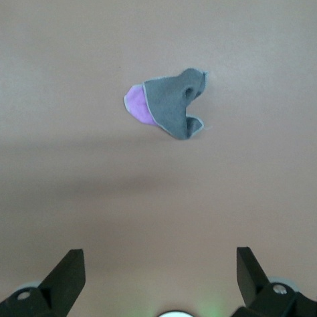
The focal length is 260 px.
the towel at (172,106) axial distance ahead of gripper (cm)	41.6
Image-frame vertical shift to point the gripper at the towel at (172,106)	up
